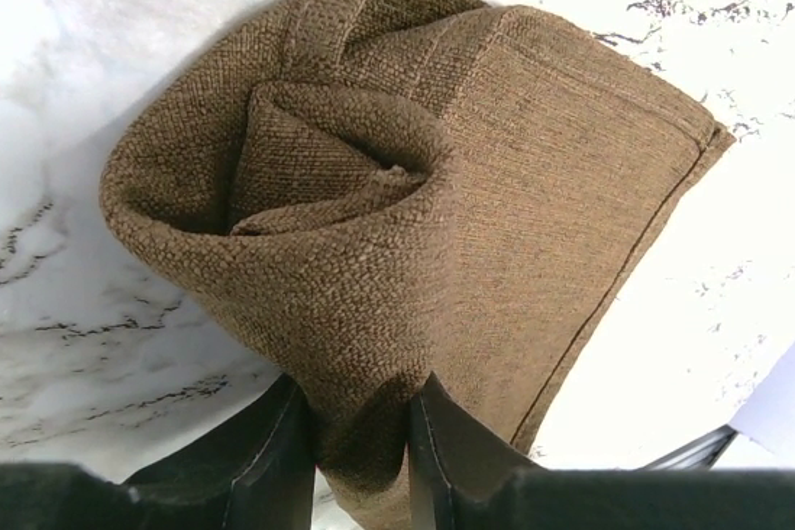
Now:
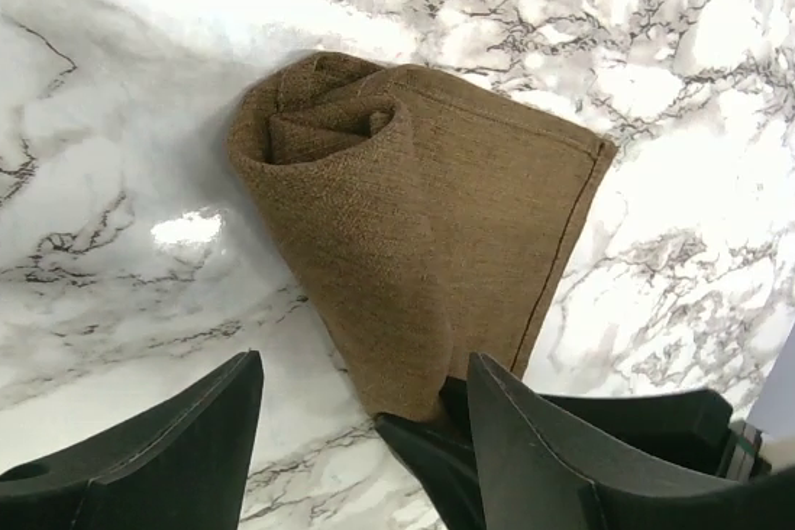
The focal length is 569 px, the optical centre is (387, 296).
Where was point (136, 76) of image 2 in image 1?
out of view
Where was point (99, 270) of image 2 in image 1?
[1, 319]
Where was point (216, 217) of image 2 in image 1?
hidden
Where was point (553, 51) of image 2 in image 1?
[701, 19]
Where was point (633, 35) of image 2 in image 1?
[790, 6]
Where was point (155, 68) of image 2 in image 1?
out of view
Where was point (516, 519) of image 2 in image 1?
on the gripper
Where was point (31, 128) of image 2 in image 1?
out of view
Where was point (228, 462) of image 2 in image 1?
on the gripper
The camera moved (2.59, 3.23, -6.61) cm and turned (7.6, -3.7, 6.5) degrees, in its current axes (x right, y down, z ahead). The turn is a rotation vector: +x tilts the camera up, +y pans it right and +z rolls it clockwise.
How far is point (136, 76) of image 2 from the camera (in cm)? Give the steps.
In image 1: out of view, so can't triangulate
Estimated depth ≈ 15.2 cm
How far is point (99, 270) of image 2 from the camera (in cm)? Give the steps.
In image 1: (1, 319)
Lens distortion: small
With the camera's turn undone = (1, 319) rotated by (-7.6, 3.7, -6.5) degrees = (55, 434)
Parallax in y = 434 − 270 = 164 px
Pixels from centre = 434 − 296 = 138 px
Depth = (focal length × move down − pixels from centre × move ahead) ÷ parallax = (569 × 3.23 − 138 × (-6.61)) ÷ 164 = (1837.87 − (-912.18)) ÷ 164 = 2750.05 ÷ 164 = 16.8 cm
